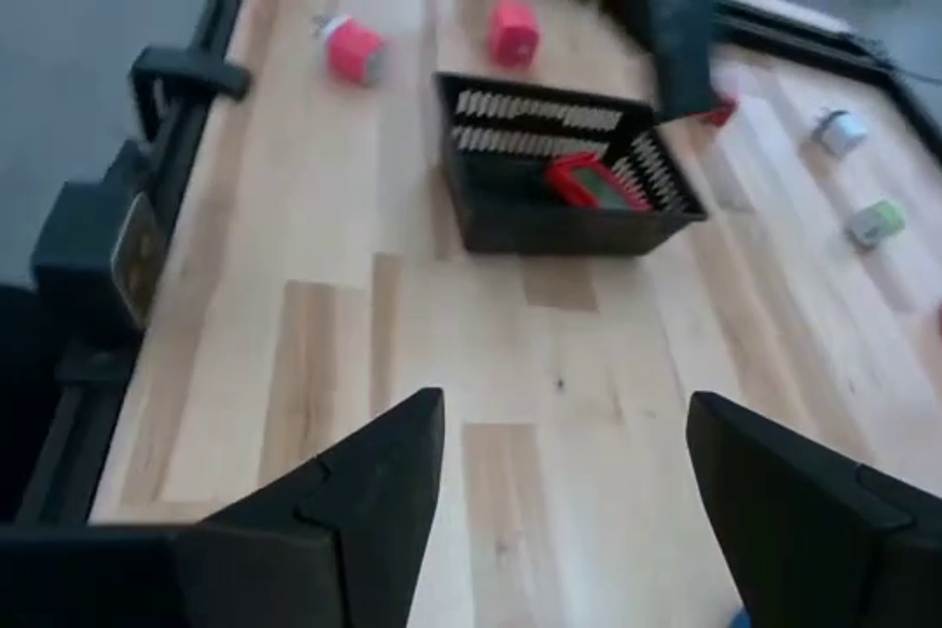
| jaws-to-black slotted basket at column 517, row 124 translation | 0.01 m to the left, 0.04 m up, 0.30 m forward |
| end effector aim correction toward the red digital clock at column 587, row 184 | 0.04 m to the right, 0.01 m up |
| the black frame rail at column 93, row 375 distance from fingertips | 0.22 m |
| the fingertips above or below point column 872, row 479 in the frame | above |
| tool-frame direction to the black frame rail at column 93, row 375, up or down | down |
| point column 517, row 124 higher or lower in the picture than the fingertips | higher |
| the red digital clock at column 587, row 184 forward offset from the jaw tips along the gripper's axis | 0.28 m |
